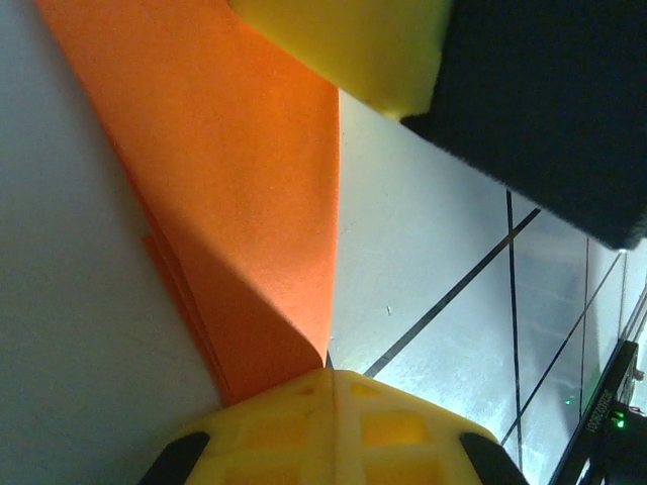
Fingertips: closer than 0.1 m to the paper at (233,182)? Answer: yes
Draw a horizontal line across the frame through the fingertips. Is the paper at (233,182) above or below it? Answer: above
